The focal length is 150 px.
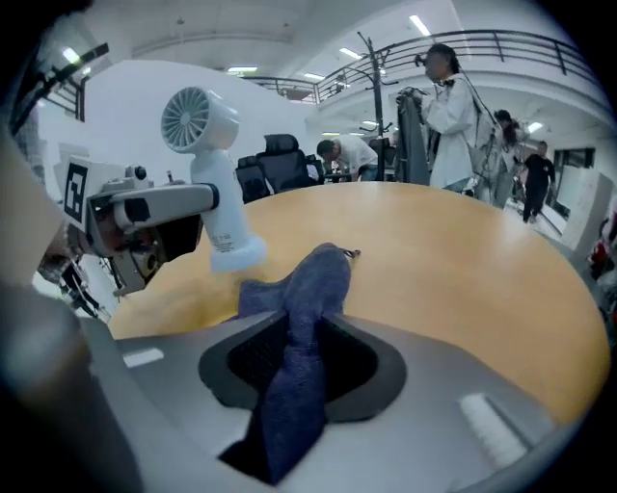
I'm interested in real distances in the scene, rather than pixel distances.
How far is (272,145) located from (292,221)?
1.310 meters

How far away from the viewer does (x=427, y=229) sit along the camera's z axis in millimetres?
206

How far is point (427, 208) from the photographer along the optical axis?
28.0cm

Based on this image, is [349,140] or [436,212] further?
[349,140]

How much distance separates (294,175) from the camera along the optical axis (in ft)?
4.460

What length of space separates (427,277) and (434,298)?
0.027m

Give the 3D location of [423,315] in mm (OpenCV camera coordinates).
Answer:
(94, 58, 95)

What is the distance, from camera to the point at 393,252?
17.2 centimetres

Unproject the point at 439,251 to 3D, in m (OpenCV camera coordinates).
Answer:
(0.172, 0.009, 0.155)

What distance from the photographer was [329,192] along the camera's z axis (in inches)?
20.02

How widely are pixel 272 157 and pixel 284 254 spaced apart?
1.396 meters

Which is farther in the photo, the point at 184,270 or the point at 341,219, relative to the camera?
the point at 341,219

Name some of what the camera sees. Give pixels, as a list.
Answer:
- fan (207,144)
- cloth (311,279)

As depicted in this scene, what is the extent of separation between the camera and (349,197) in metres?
0.411

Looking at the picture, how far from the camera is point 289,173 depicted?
1342mm

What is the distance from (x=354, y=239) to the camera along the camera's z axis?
0.215m

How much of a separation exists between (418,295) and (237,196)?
18.0 centimetres

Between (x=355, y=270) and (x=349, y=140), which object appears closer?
(x=355, y=270)
